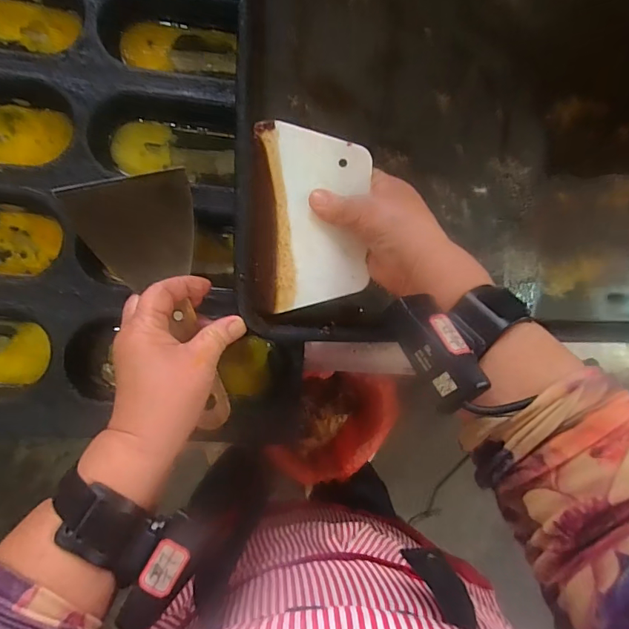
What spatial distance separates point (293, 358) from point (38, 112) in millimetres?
321

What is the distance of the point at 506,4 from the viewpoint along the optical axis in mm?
453

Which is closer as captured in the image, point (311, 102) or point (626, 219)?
point (311, 102)

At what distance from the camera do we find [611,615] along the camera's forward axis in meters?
0.21

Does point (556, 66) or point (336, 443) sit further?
point (336, 443)

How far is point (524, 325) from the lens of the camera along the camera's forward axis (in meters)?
0.29

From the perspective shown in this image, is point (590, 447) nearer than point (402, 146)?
Yes

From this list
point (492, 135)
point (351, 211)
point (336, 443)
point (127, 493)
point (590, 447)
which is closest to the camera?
point (590, 447)

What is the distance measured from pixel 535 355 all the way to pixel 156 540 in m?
0.25

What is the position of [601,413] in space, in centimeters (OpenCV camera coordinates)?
(15.0, 5.2, 24.1)

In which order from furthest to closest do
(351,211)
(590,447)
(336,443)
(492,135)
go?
(336,443)
(492,135)
(351,211)
(590,447)

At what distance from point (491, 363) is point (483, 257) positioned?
194mm

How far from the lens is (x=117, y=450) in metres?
0.28

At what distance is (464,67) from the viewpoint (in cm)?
44.4

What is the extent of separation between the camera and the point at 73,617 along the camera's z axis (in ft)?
0.81

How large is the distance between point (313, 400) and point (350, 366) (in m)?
0.56

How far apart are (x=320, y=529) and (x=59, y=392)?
25.1cm

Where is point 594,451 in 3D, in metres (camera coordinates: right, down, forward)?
(0.145, 0.071, 0.238)

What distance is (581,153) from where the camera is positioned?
0.47 metres

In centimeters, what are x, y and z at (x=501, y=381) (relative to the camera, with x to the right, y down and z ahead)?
(10.9, 3.9, 26.9)

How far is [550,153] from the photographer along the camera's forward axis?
465 millimetres

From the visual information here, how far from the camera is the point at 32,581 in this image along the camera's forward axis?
9.48 inches

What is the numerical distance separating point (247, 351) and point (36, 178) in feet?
0.74
